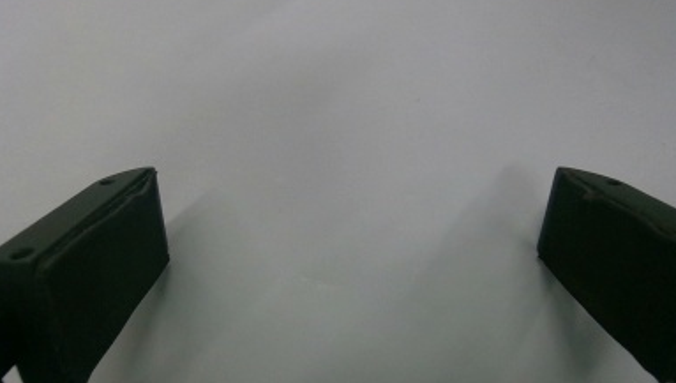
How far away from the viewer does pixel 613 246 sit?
0.07m

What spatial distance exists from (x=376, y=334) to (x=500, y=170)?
0.06 meters

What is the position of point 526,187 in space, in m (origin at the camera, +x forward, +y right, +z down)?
(0.107, 0.052, -0.001)

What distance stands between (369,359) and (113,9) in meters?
0.14

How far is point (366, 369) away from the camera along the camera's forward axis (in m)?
0.09

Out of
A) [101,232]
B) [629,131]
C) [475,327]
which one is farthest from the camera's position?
[629,131]

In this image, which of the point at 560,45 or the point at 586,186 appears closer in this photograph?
the point at 586,186

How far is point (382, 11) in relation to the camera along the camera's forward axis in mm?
132

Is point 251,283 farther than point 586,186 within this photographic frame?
Yes

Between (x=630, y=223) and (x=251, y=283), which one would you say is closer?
(x=630, y=223)

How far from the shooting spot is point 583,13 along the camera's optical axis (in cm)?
13.3

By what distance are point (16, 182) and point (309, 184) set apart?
8.3cm

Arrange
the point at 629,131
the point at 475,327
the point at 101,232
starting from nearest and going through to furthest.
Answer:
the point at 101,232 < the point at 475,327 < the point at 629,131

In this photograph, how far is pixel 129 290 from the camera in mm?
72

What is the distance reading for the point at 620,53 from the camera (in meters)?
0.13

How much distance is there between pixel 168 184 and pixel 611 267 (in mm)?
104

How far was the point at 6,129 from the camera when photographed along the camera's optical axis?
111 millimetres

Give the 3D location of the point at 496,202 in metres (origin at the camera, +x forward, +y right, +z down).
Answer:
(0.105, 0.043, 0.003)

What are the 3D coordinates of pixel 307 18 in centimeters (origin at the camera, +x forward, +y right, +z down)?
(13.0, -1.0, -6.0)

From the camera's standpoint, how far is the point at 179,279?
0.313ft

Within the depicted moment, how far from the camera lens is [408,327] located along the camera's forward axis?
0.302 ft

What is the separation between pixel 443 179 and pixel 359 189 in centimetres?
2.4
